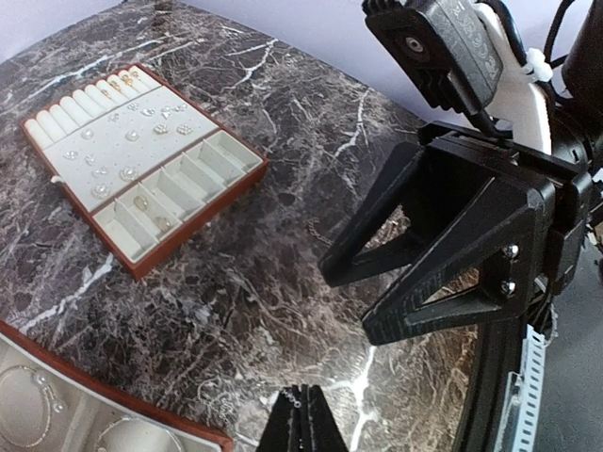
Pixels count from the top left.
The picture puts the cream slotted tray at (172, 196) at a depth of 0.250 m.
The 3D distance between pixel (149, 205) and the cream slotted tray at (172, 196) comes to 0.021 m.
The camera sees pixel (24, 361) at a depth of 0.145 m.
In camera coordinates, pixel (518, 144) has a depth of 0.116 m.
Along the camera's viewing axis, pixel (332, 291) is 0.266 m out.
From the lens, pixel (149, 205) is about 0.239 m away.
Straight-line distance, pixel (172, 48) to pixel (332, 291): 0.387 m.
